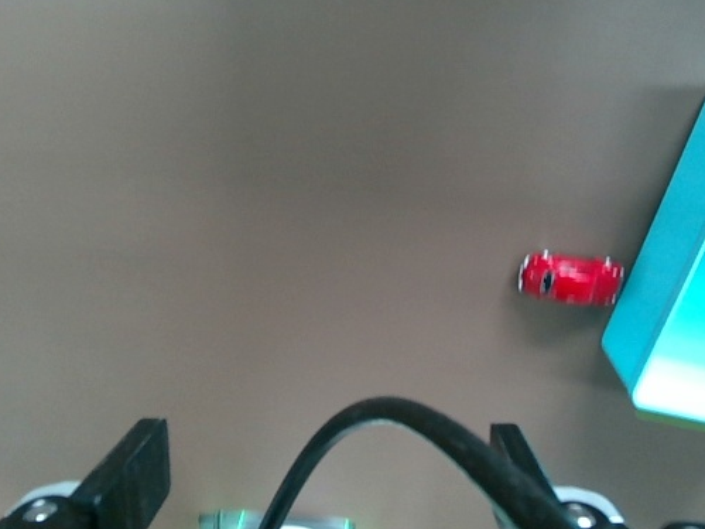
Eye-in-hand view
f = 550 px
Operator: If the toy is the target, which direction of camera turn would correct the aim, left or right?
Robot: right
Operator: A person stands in front of the camera, facing it. Which of their hands, left or right, is nearer to the toy?
Robot: left
